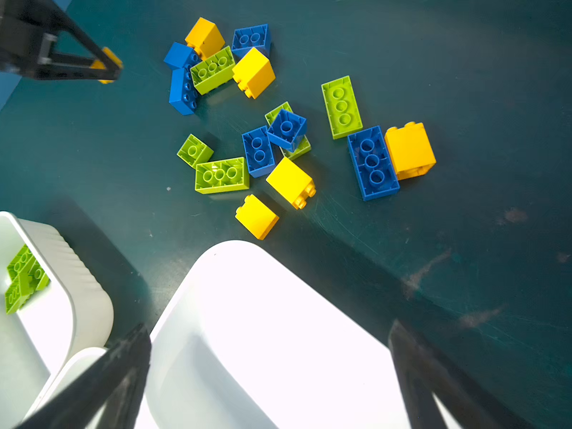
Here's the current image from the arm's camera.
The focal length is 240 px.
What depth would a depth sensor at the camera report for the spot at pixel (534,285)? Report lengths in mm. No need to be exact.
219
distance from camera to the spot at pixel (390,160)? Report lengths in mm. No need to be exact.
235
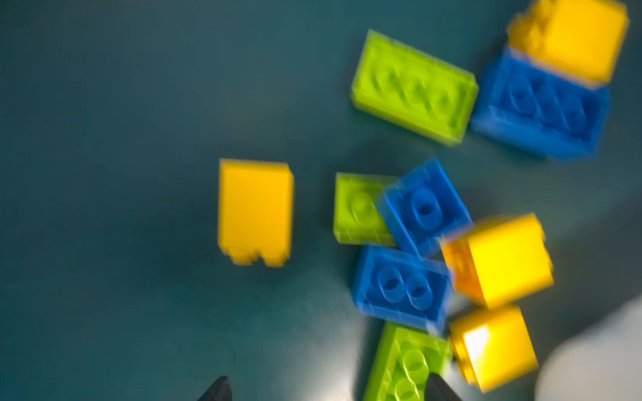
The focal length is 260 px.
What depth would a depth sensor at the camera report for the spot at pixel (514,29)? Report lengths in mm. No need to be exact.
162
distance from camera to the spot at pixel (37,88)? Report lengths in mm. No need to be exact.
155
